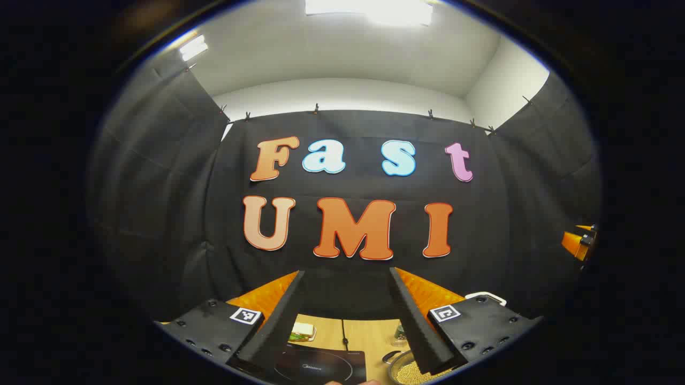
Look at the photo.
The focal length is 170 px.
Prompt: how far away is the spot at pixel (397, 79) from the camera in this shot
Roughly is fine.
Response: It's roughly 170 centimeters from the lens.

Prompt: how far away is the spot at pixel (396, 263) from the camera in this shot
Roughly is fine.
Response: It's roughly 71 centimeters from the lens.

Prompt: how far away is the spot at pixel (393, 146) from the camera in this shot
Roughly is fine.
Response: It's roughly 90 centimeters from the lens.

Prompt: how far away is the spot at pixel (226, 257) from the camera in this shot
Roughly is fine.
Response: It's roughly 75 centimeters from the lens.

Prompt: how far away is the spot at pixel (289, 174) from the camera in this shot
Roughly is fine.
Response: It's roughly 89 centimeters from the lens.

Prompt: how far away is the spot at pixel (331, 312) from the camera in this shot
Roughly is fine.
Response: It's roughly 66 centimeters from the lens.

